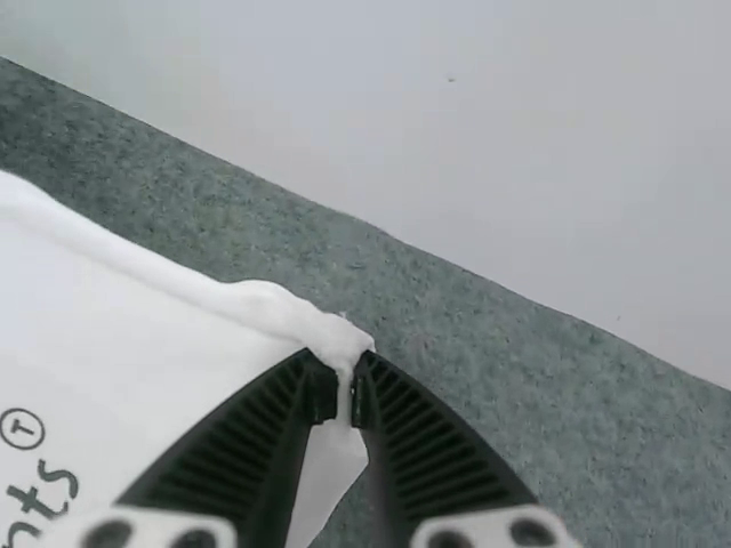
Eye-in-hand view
Input: By what amount is the spot at pixel (x=672, y=367) deeper than the spot at pixel (x=114, y=327)? No need to be exact. Don't use digits.
Output: Two hundred ninety-two millimetres
Input: By what amount is the spot at pixel (x=475, y=276) deeper than the spot at pixel (x=626, y=172)? No need to be exact. Don't use digits.
Output: Ninety-five millimetres
Input: By what amount is the spot at pixel (x=224, y=78) deeper than the spot at pixel (x=451, y=433)? No need to be exact. Don't use digits.
Output: Two hundred nine millimetres
Input: What's the range from the camera to the spot at pixel (x=529, y=386)? No need to be exact. Don't use digits.
Output: Three hundred seventy-two millimetres
